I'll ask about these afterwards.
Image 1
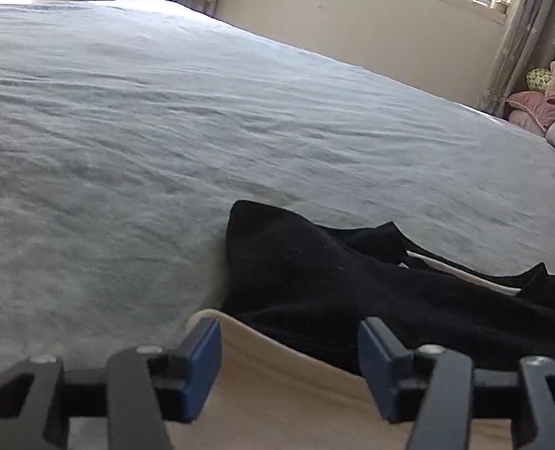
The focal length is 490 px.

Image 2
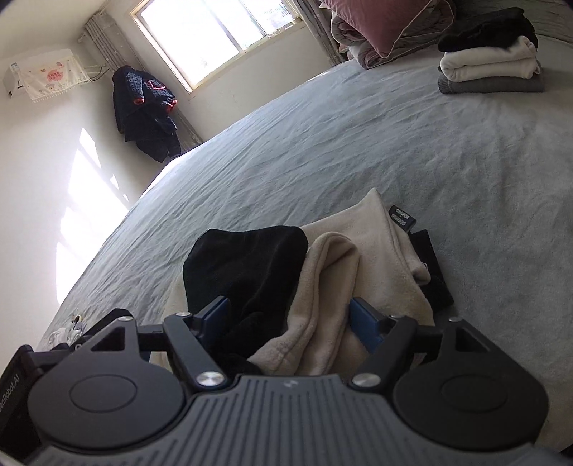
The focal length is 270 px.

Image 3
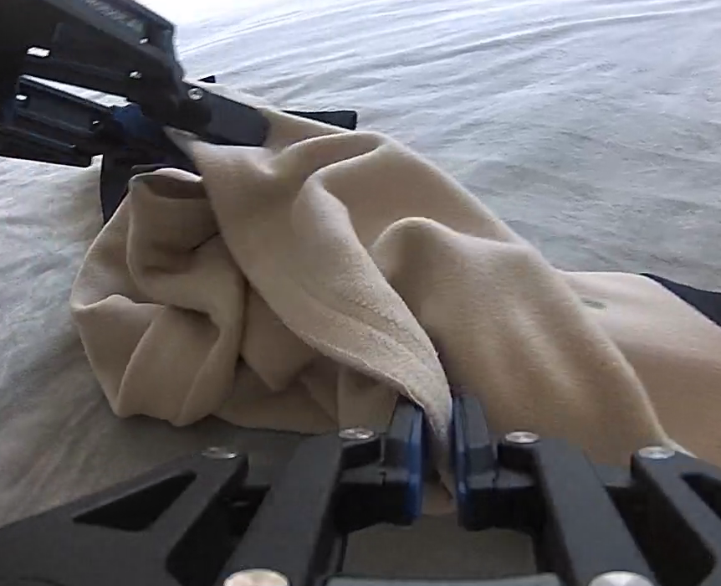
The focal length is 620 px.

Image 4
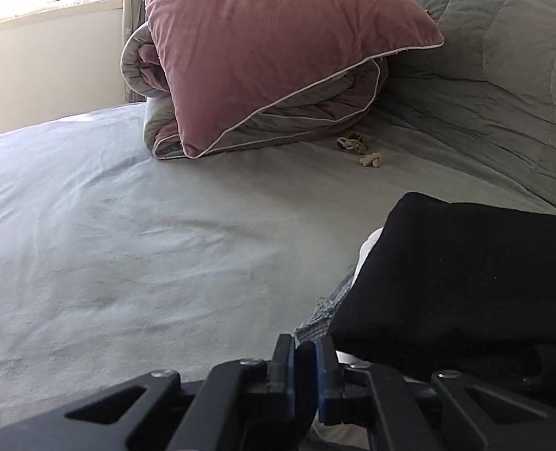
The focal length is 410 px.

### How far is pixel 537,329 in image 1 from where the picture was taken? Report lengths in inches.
12.3 inches

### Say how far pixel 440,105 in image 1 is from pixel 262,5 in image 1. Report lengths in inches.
64.0 inches

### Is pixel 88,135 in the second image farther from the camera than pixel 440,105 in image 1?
yes

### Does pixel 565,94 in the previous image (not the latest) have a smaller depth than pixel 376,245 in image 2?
no

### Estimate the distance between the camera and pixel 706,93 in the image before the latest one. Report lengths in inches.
17.4 inches

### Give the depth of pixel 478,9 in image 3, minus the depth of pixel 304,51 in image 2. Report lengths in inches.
-54.2 inches

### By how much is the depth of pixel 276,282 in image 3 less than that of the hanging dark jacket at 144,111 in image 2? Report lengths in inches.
75.3 inches

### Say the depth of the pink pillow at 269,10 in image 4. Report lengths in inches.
19.7 inches

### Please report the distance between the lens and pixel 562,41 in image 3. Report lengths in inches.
22.4 inches

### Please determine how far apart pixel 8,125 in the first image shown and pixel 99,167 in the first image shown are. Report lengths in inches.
4.6 inches

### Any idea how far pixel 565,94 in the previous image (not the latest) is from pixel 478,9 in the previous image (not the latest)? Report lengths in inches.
11.8 inches

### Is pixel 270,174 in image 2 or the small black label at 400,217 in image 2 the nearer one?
the small black label at 400,217 in image 2

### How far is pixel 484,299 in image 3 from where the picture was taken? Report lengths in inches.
6.8 inches

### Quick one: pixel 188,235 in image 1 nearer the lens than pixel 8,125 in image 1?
yes

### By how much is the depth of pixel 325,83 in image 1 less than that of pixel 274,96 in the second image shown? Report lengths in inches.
51.4 inches

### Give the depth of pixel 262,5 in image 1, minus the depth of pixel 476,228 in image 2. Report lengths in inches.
96.3 inches

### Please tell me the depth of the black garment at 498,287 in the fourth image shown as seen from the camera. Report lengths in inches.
7.1 inches

